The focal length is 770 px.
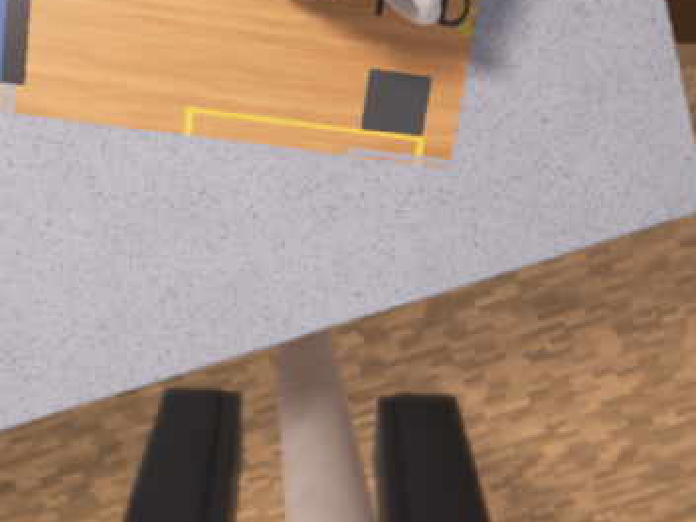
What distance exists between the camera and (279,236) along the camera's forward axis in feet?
1.479

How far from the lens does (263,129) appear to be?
431mm

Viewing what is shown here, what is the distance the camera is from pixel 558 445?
160.0cm

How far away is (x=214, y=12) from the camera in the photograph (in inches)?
16.15

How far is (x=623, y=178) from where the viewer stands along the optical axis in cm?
46.4

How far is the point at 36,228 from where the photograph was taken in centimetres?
43.3

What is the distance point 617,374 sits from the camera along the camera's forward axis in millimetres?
1571
